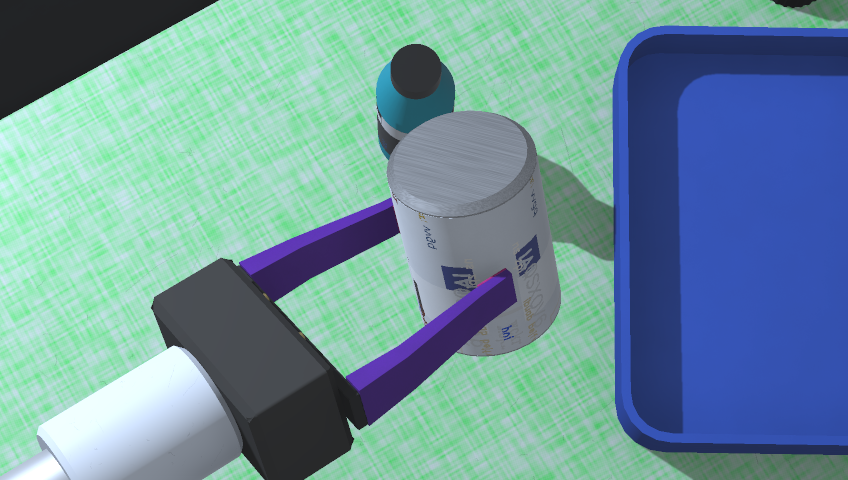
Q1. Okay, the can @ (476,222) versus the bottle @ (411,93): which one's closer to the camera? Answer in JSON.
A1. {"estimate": "can"}

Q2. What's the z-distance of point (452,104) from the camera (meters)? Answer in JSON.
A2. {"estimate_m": 1.23}

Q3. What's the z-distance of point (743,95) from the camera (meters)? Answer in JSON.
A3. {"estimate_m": 1.33}

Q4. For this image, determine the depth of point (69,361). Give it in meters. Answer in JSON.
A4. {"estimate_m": 1.28}

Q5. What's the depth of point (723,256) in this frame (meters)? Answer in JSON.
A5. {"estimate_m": 1.30}

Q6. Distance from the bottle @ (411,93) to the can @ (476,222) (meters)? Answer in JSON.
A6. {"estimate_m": 0.24}

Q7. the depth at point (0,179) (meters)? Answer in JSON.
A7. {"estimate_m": 1.31}

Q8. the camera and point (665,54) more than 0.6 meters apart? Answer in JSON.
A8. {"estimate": true}

